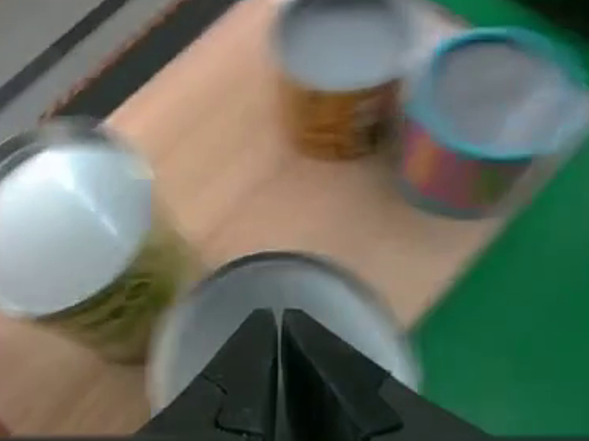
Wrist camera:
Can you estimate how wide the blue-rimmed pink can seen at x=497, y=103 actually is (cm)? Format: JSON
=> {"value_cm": 5.8}
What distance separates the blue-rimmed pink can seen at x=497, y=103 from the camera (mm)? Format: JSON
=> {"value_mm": 205}
